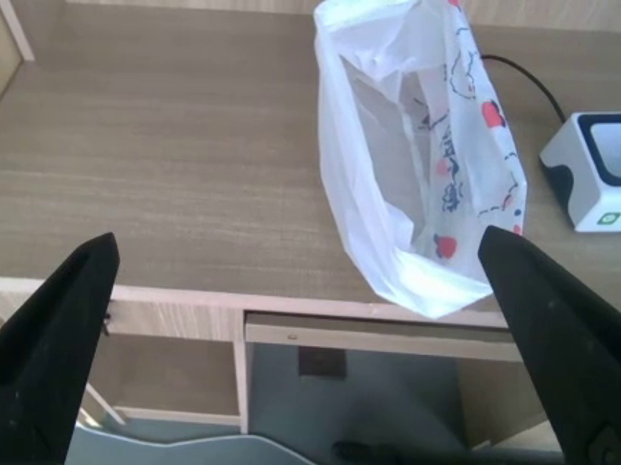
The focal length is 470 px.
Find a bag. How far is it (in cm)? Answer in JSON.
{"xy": [424, 158], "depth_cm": 52.4}
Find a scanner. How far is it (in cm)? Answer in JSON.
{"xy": [618, 165], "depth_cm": 45.5}
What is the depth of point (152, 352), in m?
1.01
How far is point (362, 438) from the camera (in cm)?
103.4
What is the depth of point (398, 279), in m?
0.37
